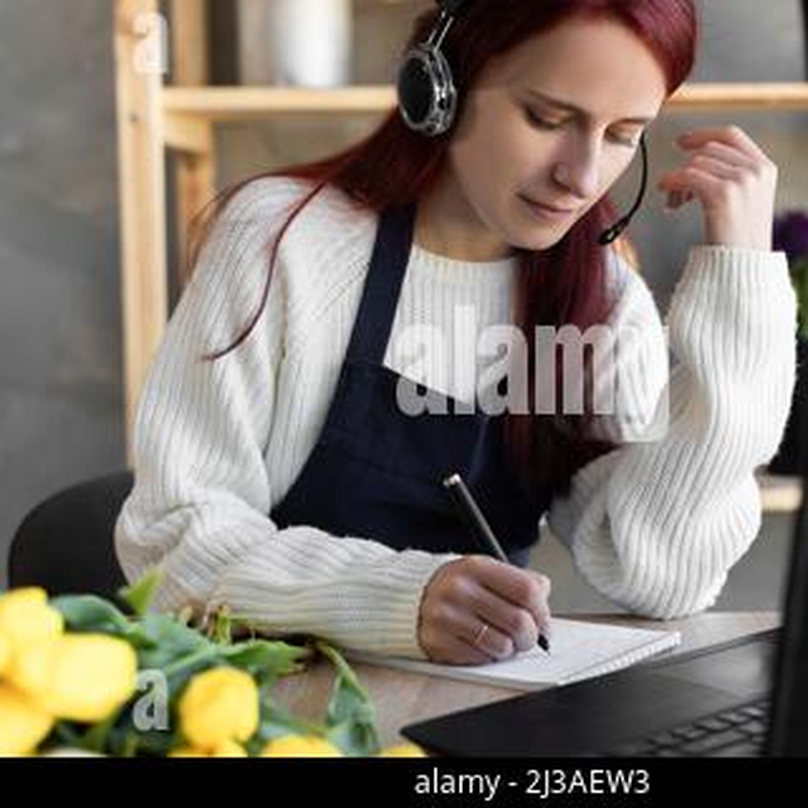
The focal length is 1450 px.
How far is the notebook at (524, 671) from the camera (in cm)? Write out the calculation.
Opposite edges: (346, 654), (680, 634)
Real span ≈ 21.7 cm
Span in the image = √((680 − 346)² + (654 − 634)²) = 335 px
Distance from the camera = focal length × real span / span in the image = 1450 × 21.7 / 335 = 93.9 cm
